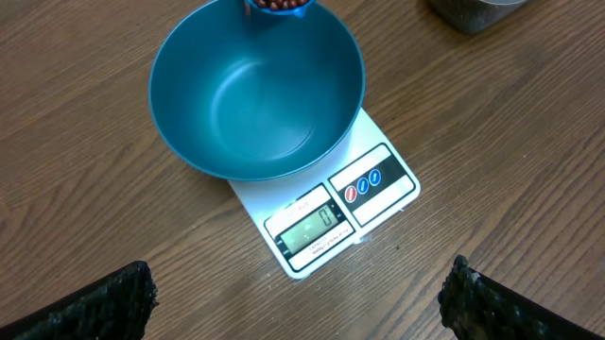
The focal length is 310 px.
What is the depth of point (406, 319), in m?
0.277
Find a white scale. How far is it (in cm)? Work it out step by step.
Location: (316, 208)
Edges: (261, 233), (393, 148)
Size in pixels = √((393 - 261)² + (233 - 148)²) = 157 px
Actual size ≈ 15.2 cm
Depth = focal length × actual size / size in pixels = 310 × 15.2 / 157 = 30.0 cm
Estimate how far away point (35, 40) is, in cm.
38.2
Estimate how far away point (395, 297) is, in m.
0.283
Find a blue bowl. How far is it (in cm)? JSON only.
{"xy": [257, 81], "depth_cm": 30.8}
